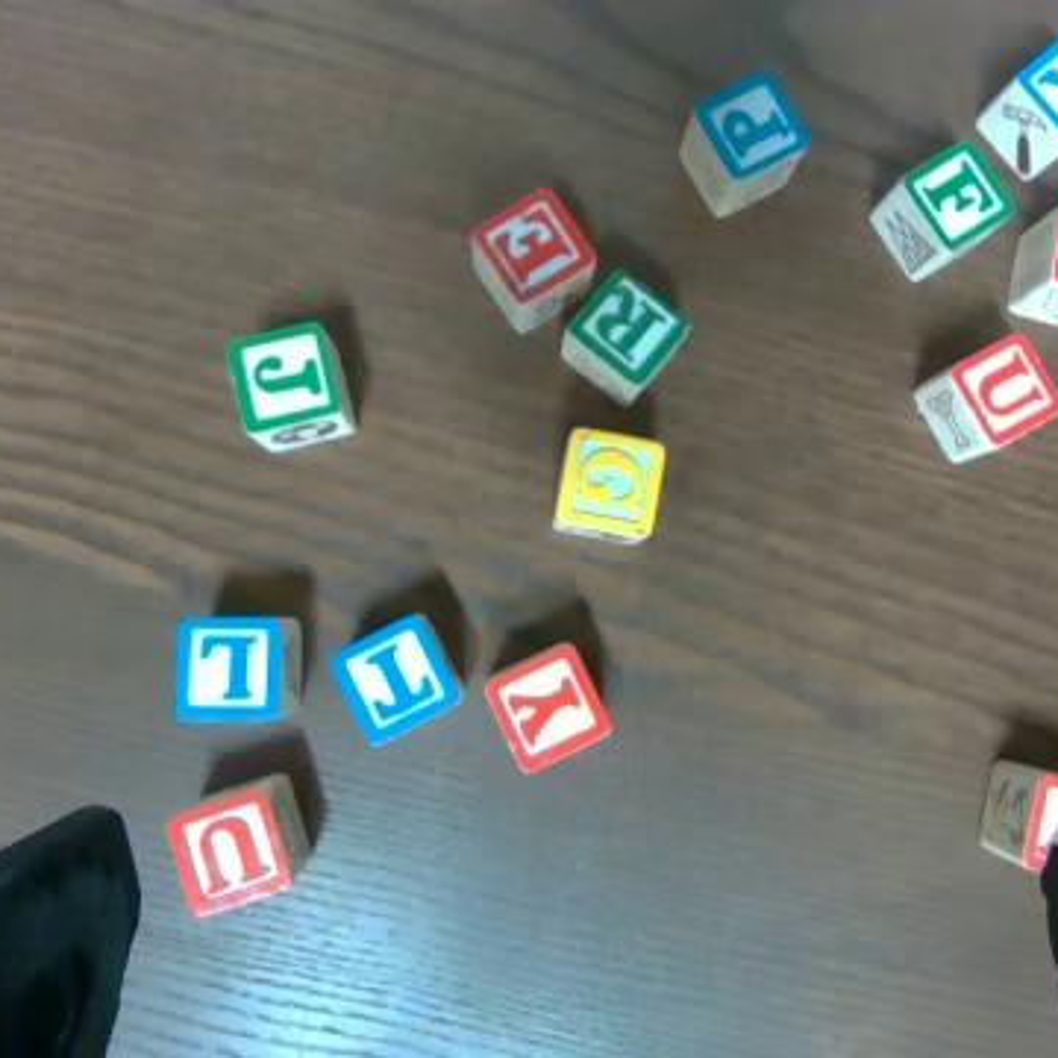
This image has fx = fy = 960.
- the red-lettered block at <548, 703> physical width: 30 mm
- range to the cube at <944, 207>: 311 mm
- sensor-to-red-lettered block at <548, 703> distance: 286 mm
